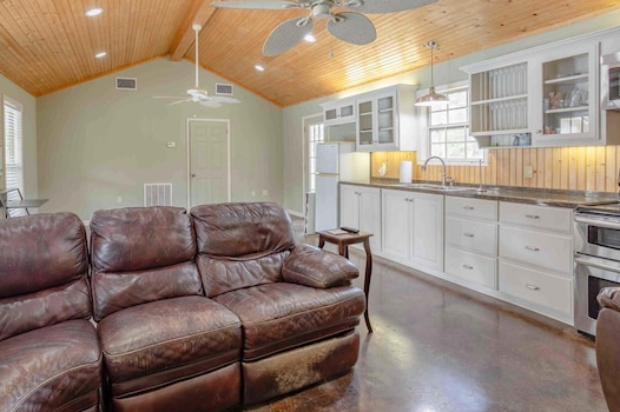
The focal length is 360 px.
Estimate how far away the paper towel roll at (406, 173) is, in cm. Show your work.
Edge pixels: (406, 160), (405, 183)
Physical size: about 32.2 cm
Apparent size = sqrt((406 - 405)^2 + (183 - 160)^2) = 23 px
Distance from the camera = focal length * physical size / apparent size = 360 * 32.2 / 23 = 504.0 cm
